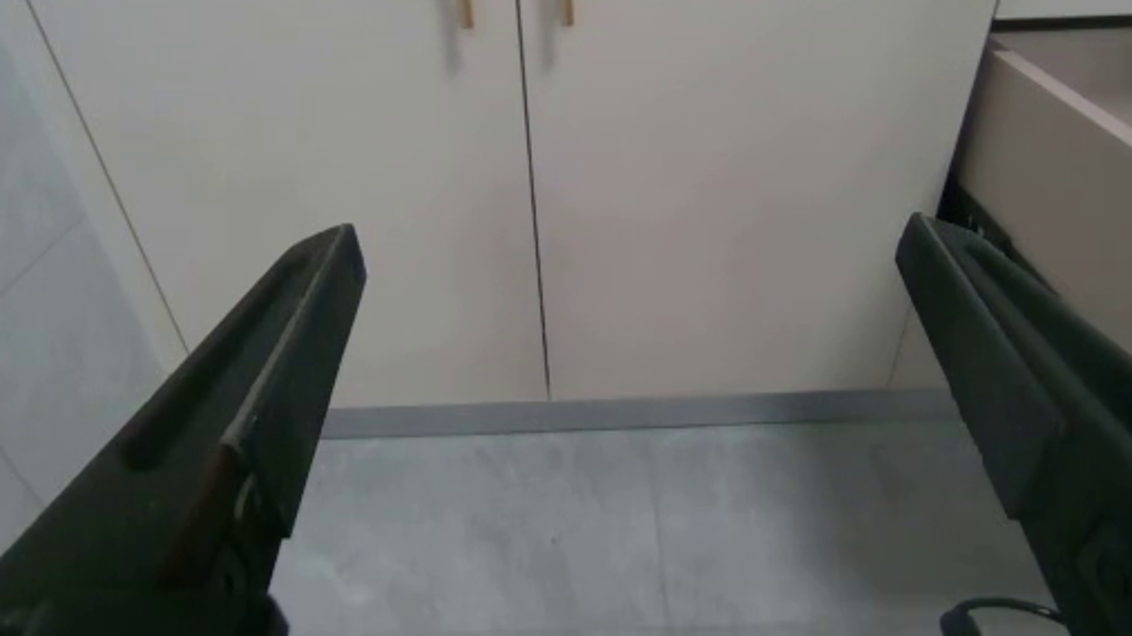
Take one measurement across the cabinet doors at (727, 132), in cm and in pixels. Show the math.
True size: about 40.6 cm
Edges: (532, 132), (954, 132)
Apparent size = 954 - 532 = 422 px
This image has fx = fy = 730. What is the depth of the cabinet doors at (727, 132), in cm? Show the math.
Depth = focal length * true size / apparent size = 730 * 40.6 / 422 = 70.2 cm
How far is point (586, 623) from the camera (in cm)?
82.4
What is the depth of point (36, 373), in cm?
65.8
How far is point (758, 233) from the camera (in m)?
0.763
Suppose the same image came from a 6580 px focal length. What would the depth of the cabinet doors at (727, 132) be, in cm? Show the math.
Depth = focal length * true size / apparent size = 6580 * 40.6 / 422 = 633.1 cm
